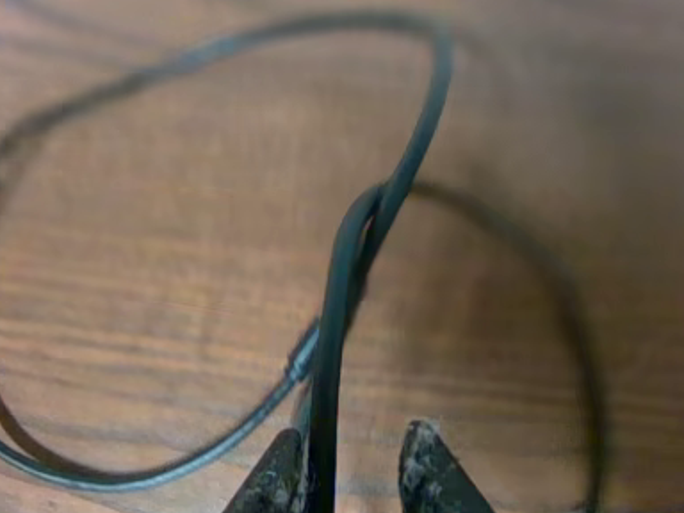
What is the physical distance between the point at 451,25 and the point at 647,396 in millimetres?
164

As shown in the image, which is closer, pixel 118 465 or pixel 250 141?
pixel 118 465

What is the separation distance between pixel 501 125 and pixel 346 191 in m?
0.066

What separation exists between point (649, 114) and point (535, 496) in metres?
0.150

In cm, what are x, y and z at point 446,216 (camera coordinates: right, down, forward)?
(3.9, -1.5, 22.0)

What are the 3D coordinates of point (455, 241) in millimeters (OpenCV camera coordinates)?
(42, -6, 216)

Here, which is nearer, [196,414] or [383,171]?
[196,414]

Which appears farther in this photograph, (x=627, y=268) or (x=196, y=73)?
(x=196, y=73)

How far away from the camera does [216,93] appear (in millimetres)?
245

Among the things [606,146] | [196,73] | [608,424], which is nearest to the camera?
[608,424]

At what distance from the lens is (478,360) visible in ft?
0.662

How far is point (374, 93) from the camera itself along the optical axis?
239 mm

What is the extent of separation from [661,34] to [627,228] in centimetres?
8.7

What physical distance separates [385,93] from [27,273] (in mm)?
160

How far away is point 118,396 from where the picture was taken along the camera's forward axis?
0.209m

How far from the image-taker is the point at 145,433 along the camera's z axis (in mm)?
204

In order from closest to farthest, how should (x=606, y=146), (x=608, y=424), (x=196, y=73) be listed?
(x=608, y=424) < (x=606, y=146) < (x=196, y=73)

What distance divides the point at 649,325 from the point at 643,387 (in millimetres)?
22

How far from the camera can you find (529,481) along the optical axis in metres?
0.188

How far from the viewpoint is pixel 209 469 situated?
19.8cm

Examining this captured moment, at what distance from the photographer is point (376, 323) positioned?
20.9 centimetres

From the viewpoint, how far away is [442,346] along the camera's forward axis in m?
0.204

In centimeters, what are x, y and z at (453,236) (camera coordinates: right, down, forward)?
(4.2, -0.8, 21.7)
